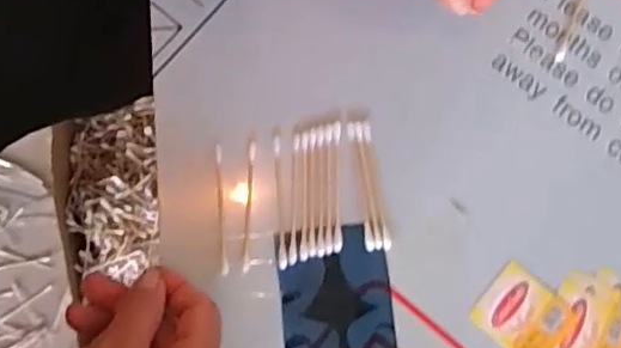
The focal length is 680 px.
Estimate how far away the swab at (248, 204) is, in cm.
38.3
